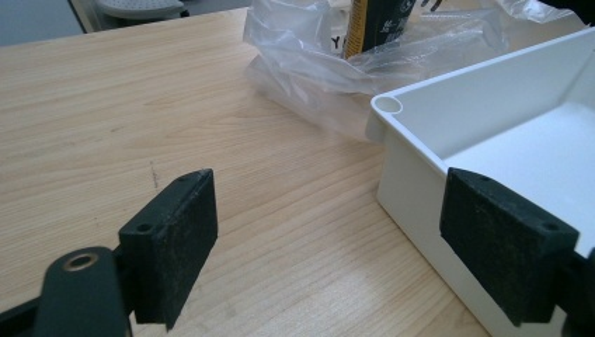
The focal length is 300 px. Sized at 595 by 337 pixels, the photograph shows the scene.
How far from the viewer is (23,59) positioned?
0.339 metres

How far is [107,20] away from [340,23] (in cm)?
184.0

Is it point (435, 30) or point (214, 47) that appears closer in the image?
point (435, 30)

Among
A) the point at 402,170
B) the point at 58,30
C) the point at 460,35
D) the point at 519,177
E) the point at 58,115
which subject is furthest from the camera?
the point at 58,30

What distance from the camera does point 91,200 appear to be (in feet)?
0.722

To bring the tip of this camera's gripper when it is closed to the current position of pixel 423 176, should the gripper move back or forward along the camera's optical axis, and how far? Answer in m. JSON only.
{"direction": "forward", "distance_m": 0.055}

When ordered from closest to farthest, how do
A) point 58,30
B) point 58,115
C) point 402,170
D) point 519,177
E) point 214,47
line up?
1. point 402,170
2. point 519,177
3. point 58,115
4. point 214,47
5. point 58,30

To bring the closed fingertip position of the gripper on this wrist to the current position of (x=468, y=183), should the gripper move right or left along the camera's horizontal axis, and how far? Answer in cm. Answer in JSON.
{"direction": "right", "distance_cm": 3.8}

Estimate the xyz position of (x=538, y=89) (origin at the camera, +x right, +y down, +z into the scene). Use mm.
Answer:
(222, -72, 277)

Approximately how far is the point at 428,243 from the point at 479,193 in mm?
121

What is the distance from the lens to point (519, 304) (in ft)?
0.227

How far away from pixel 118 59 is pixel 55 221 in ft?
0.711

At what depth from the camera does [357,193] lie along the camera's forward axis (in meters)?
0.235

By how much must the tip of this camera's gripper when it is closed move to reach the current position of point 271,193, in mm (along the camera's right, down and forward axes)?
(-30, 12, 119)

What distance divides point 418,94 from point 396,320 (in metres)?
0.139

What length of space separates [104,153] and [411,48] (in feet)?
0.832

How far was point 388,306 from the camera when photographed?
7.04 inches

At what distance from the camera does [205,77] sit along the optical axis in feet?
1.086

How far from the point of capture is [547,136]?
0.287 meters

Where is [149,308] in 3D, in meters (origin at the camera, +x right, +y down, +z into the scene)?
(-0.033, 0.031, 0.067)

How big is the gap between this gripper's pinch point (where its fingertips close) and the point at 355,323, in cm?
10.4

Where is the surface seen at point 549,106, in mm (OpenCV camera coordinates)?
(261, -64, 311)

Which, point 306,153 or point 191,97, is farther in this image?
point 191,97

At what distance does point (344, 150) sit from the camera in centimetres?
26.5

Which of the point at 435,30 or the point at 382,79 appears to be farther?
the point at 435,30

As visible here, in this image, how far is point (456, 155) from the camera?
0.265 m

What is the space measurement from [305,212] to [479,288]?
114mm
